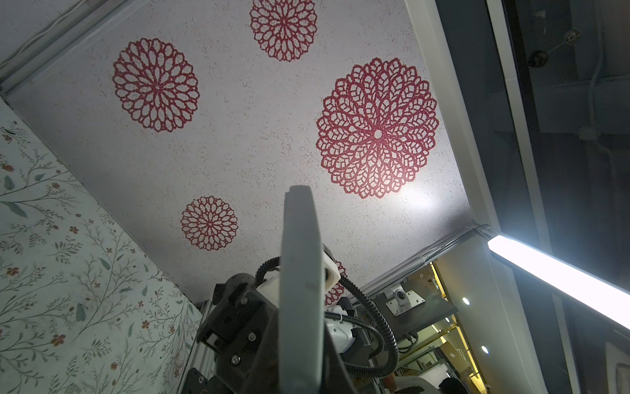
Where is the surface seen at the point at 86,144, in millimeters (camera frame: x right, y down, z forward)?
(-563, -128, 593)

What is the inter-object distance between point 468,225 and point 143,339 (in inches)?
40.45

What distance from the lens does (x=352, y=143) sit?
2.218 ft

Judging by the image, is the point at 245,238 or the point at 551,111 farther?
the point at 551,111

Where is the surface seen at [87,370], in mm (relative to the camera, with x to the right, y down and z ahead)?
(-357, 282, 378)

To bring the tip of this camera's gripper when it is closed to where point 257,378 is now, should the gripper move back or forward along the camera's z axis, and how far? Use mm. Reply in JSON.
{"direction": "back", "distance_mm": 30}

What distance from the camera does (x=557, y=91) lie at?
1660 millimetres

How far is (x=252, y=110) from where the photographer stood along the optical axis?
61.8 centimetres

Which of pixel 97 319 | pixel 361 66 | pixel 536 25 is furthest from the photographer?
pixel 536 25

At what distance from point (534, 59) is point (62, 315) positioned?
8.670 feet

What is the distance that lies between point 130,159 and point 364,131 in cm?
67.7

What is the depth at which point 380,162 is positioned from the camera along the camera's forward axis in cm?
70.2

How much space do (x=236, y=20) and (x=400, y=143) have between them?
0.562 metres

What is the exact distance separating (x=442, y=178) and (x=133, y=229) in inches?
39.42

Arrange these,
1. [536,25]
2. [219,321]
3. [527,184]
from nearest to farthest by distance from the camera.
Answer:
[219,321], [536,25], [527,184]

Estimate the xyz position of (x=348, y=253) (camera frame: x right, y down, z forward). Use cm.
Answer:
(18.3, 19.2, 78.1)

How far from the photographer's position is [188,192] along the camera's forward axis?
2.162 ft

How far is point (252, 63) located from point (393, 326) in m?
0.863

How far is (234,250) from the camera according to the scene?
72.6 cm

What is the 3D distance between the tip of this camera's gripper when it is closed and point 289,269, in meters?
0.043

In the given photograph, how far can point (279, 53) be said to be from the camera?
0.587 m

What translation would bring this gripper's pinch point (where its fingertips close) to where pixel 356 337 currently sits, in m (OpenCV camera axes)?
(0.075, 0.112, 0.177)

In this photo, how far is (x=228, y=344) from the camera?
211mm

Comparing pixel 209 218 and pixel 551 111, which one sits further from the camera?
pixel 551 111

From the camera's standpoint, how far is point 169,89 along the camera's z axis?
581 mm

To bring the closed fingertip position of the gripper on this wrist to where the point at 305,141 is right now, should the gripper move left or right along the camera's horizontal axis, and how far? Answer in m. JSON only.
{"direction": "right", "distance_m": 0.028}

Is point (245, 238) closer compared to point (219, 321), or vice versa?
point (219, 321)
